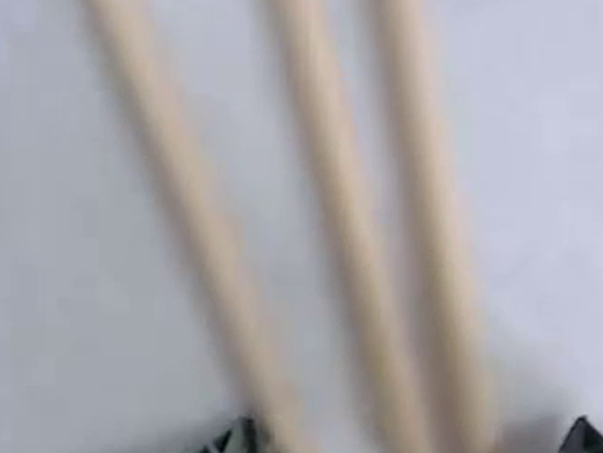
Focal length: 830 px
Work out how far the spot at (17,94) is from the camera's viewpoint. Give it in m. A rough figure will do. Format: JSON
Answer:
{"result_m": 0.12}
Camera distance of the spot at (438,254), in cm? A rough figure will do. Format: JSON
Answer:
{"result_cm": 13}
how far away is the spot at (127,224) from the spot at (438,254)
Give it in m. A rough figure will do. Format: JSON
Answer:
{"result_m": 0.05}
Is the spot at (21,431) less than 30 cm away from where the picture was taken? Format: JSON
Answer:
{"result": true}
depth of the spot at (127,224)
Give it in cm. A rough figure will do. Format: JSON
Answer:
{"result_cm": 13}
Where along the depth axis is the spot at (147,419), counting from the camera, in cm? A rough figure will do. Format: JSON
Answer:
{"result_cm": 14}
